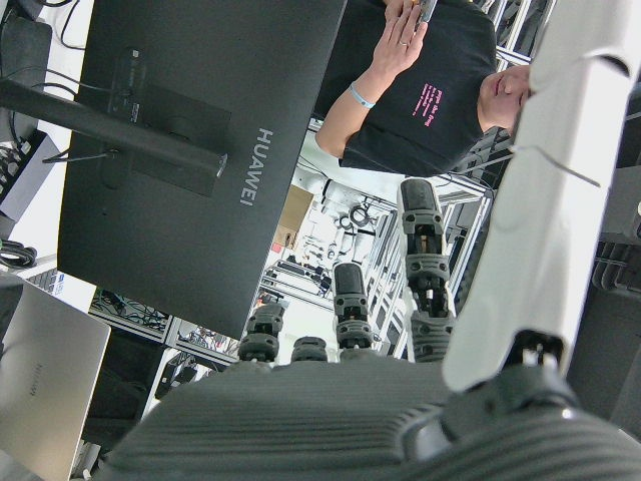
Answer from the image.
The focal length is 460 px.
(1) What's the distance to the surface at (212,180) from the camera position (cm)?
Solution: 63
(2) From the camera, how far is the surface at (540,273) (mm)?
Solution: 72
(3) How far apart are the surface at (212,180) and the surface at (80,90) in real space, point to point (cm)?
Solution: 22
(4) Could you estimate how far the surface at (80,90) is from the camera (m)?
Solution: 0.63
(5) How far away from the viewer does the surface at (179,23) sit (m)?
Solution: 0.59
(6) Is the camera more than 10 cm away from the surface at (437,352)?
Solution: Yes
